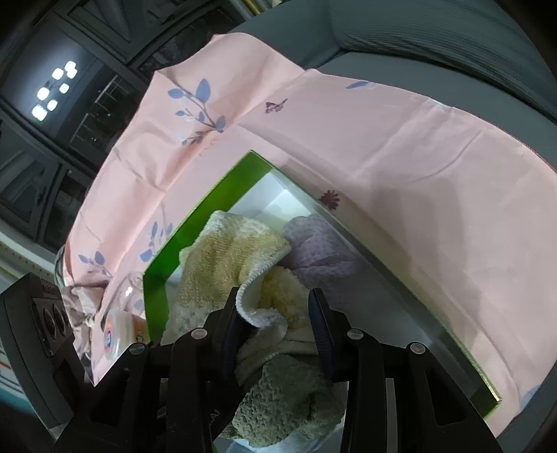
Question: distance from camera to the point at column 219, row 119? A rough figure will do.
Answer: 0.44 metres

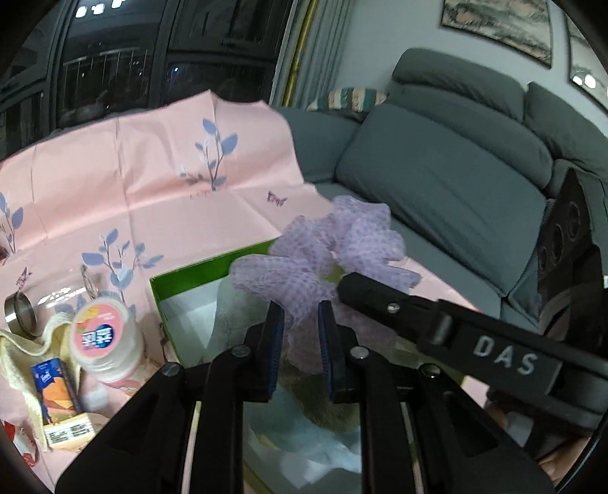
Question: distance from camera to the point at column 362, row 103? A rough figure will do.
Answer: 0.80 metres

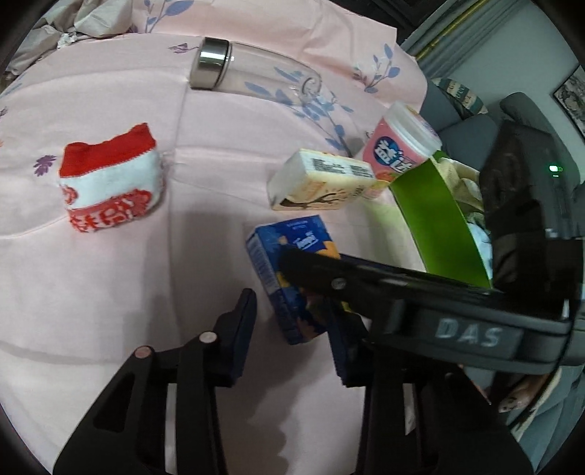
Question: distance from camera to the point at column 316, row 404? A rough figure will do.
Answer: 0.12 metres

